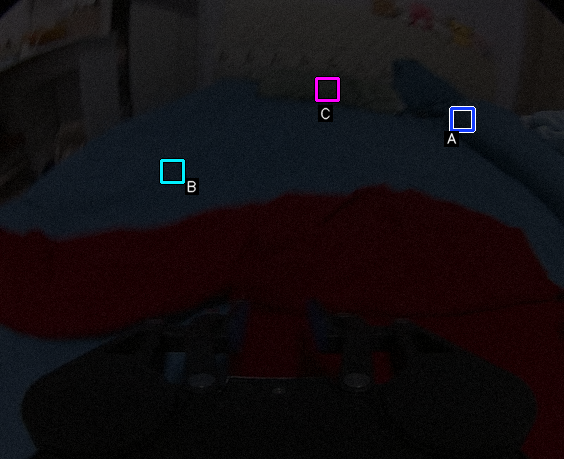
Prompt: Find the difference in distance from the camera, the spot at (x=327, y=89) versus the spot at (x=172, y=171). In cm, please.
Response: 59.6

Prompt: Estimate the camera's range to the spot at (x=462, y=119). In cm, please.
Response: 78.5

